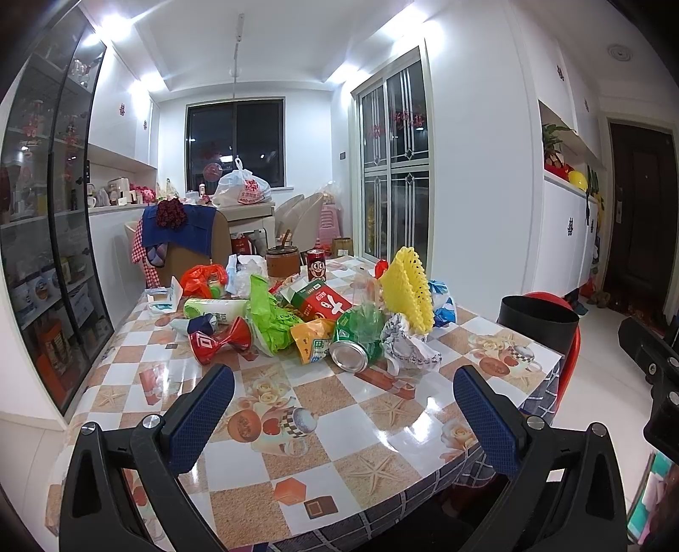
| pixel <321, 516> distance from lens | 0.16 metres |
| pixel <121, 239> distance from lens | 1.56 metres |
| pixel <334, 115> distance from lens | 3.06 metres |
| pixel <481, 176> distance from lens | 1.31 metres |
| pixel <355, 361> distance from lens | 0.35 metres |
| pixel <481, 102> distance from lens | 1.11 metres |
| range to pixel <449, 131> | 1.44 metres |
